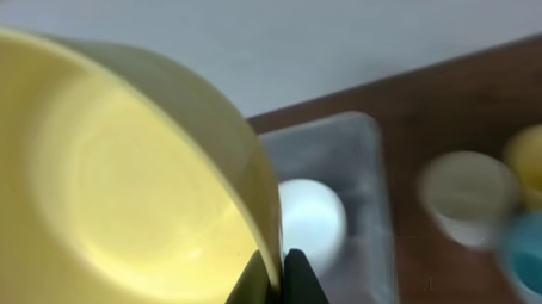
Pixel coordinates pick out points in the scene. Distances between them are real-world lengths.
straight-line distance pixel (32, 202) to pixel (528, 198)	15 inches
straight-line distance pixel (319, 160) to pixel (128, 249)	13 inches
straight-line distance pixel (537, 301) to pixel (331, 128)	9 inches
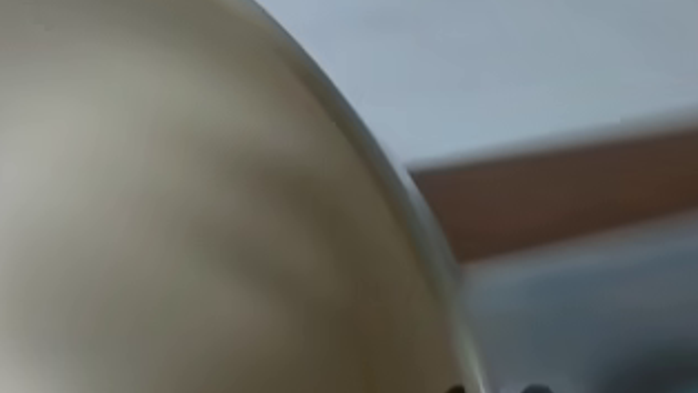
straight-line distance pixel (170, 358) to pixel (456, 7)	13 inches
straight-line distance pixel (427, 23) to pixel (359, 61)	2 inches
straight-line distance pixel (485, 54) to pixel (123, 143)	14 inches
